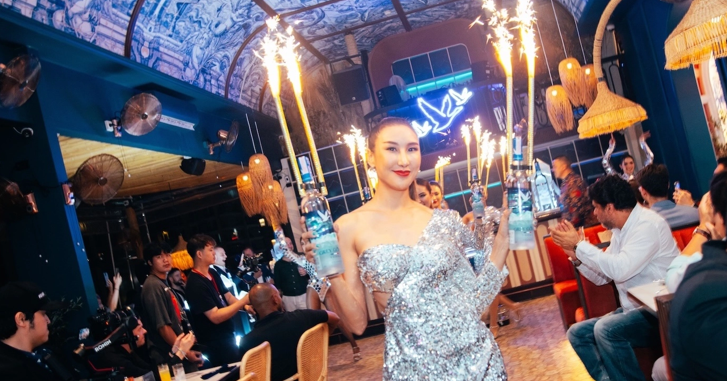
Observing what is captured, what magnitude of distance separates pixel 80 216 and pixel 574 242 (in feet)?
29.0

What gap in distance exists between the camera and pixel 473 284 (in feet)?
6.94

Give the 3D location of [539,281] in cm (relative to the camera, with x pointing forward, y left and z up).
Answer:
(836, -225, -117)

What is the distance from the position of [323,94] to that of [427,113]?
2147mm

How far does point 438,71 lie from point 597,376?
26.7 ft

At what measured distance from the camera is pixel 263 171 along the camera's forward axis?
9445 mm

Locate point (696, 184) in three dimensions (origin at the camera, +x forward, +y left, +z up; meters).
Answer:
(7.75, -3.93, 0.08)

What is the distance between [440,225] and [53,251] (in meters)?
4.11

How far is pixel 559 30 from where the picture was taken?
10.9 m

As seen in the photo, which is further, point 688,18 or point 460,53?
point 460,53

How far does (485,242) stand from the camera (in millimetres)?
2228

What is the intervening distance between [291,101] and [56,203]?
7.59m

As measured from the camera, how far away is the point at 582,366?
512 centimetres

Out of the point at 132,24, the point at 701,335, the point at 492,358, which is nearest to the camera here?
the point at 701,335

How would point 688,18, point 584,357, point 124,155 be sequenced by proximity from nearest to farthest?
point 688,18 → point 584,357 → point 124,155

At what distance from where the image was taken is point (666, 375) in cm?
278

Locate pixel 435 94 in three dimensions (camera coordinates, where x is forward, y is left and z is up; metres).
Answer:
(10.89, -1.20, 1.62)

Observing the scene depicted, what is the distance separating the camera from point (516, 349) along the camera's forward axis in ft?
19.8

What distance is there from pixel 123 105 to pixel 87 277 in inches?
89.1

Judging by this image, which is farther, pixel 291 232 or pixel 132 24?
pixel 291 232

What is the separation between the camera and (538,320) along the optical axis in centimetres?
706

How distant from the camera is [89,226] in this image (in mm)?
10523

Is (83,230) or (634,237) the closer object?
(634,237)
